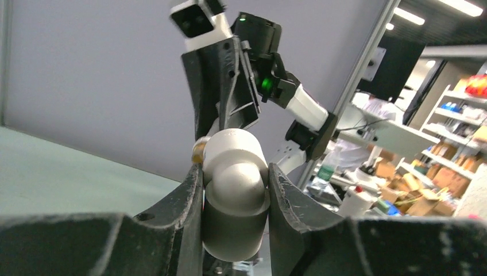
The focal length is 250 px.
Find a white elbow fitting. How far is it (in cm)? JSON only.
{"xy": [235, 169], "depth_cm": 11.9}
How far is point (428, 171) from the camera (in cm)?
388.0
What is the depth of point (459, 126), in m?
3.686
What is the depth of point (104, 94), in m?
0.787
